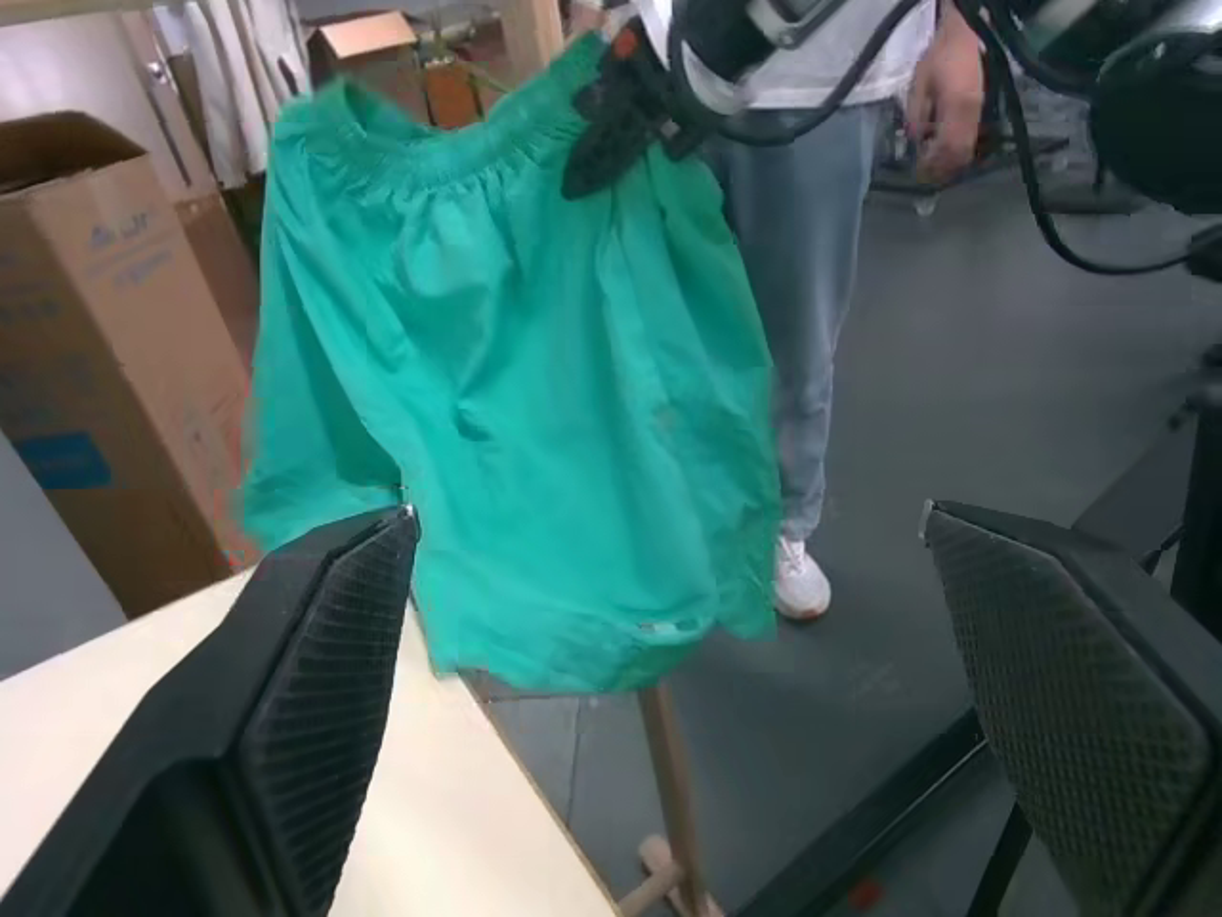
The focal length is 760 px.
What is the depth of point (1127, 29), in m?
0.288
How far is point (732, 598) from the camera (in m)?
0.424
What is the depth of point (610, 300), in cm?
40.3
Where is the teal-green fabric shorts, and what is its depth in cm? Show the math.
Location: (516, 381)
Edge pixels: (487, 116), (523, 692)
Apparent size = √((523 - 487)² + (692 - 116)²) = 577 px
Physical size ≈ 30.0 cm
Depth = focal length · physical size / apparent size = 760 · 30.0 / 577 = 39.5 cm
